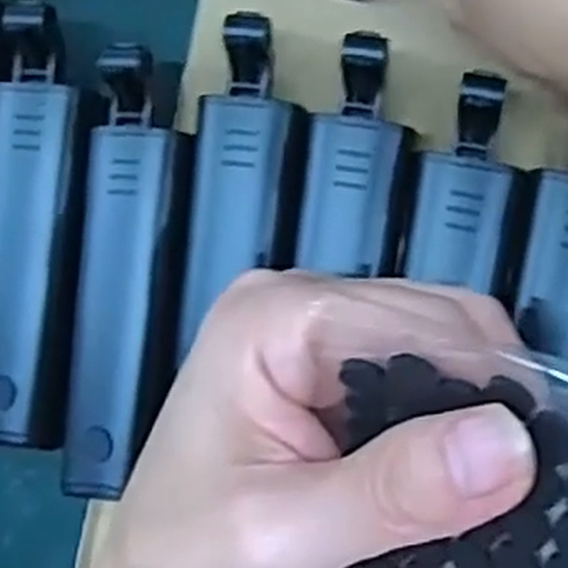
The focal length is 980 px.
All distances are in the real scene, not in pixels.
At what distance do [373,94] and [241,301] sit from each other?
102 millimetres

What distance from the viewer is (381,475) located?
197mm

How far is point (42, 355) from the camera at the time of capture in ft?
1.047

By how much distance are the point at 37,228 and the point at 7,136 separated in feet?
0.101

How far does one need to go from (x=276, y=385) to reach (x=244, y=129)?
11.1 centimetres

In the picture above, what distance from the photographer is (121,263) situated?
1.033ft

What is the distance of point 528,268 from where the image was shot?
0.286m

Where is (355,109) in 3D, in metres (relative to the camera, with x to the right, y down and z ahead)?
(0.021, -0.053, 0.292)

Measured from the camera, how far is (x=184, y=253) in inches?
12.11

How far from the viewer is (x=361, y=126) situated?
0.293 m

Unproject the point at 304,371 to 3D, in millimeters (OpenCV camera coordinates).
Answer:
(5, 18, 214)

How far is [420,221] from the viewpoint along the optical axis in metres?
0.292

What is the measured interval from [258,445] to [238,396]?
11 mm

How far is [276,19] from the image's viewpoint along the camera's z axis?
1.038ft

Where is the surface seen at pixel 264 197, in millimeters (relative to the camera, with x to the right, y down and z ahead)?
(-6, -27, 301)

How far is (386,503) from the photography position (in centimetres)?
19.7

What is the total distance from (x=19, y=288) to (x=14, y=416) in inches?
1.56
